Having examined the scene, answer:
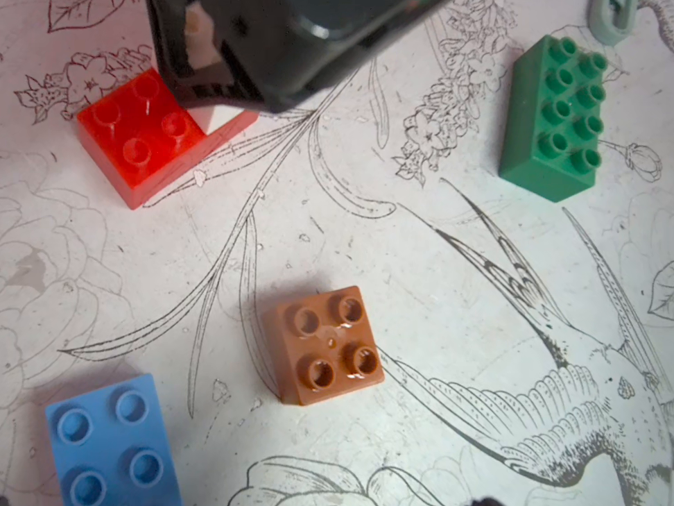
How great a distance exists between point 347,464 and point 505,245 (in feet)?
0.38

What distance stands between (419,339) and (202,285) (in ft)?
0.30

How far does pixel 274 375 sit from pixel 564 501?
127 mm

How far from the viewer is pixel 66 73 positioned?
0.545ft

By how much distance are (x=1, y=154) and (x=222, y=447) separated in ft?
0.42

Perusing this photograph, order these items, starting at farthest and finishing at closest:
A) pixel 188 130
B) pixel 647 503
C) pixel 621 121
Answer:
pixel 621 121
pixel 647 503
pixel 188 130

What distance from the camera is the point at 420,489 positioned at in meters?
0.18

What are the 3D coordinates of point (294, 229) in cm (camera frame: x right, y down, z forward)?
(-1.9, -0.9, 18.9)

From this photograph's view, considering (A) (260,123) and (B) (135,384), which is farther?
(A) (260,123)

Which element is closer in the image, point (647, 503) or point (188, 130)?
point (188, 130)

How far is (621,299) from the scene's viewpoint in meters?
0.25

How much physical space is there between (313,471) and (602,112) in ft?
0.74

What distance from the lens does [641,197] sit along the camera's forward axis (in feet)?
0.88

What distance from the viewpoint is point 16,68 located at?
6.24 inches

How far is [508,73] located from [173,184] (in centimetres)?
17.9

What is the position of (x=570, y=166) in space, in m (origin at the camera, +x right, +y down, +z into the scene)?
(0.097, -0.035, 0.229)

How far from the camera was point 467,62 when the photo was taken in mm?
249

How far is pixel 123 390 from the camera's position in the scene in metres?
0.13

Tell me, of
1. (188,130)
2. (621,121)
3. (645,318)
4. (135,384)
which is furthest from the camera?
(621,121)

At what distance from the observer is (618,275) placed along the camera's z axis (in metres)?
0.25

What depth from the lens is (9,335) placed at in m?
0.14

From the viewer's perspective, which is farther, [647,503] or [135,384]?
[647,503]

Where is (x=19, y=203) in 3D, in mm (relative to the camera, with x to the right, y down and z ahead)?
(-113, -17, 148)
